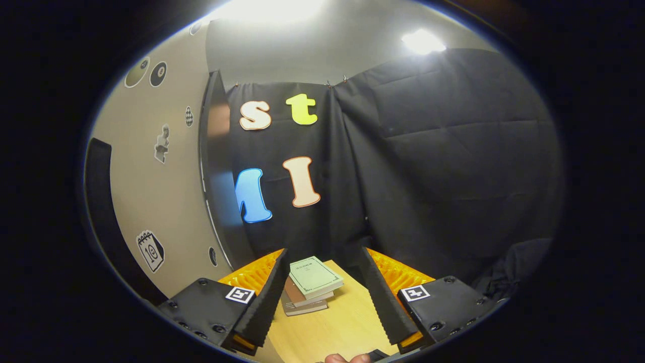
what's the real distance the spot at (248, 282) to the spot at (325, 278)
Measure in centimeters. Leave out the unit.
56.6
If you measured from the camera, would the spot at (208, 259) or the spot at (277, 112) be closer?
spot at (208, 259)
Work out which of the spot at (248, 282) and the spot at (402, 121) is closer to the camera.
spot at (248, 282)
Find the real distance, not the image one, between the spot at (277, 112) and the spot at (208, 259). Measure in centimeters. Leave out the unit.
94.3
